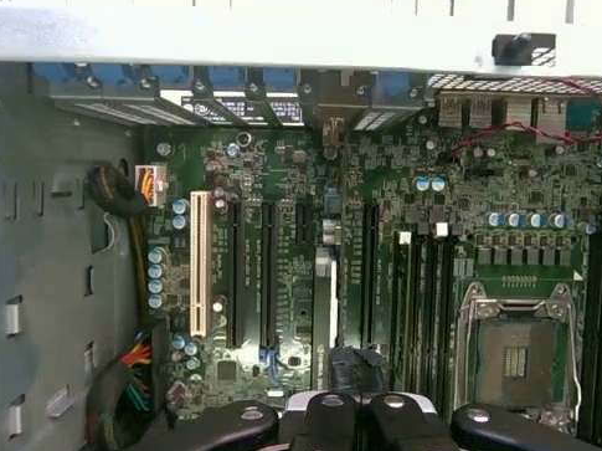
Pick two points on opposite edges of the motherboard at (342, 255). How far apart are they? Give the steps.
True size: about 27.2 cm
Endpoints: (149, 249), (588, 263)
Apparent size = sqrt((588 - 149)^2 + (263 - 249)^2) = 439 px
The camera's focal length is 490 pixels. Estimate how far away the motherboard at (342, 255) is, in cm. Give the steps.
Distance from the camera = focal length * true size / apparent size = 490 * 27.2 / 439 = 30.4 cm
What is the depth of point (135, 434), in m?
0.253
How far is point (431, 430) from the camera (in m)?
0.095
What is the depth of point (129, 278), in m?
0.290
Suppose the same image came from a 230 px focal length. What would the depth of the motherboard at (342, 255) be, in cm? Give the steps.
Distance from the camera = focal length * true size / apparent size = 230 * 27.2 / 439 = 14.3 cm
